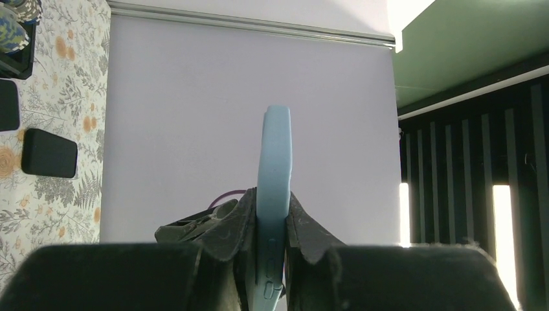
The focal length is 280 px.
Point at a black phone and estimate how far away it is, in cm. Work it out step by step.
Position in the image: (50, 151)
Opposite edges: (47, 175), (52, 133)
Size in the image = sqrt((52 - 47)**2 + (175 - 133)**2) = 42 px
Physical size ~ 7.4 cm
Distance = focal length * physical size / size in the image = 280 * 7.4 / 42 = 49.3 cm
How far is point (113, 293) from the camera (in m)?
0.03
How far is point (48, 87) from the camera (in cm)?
49.6
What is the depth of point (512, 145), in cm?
168.5
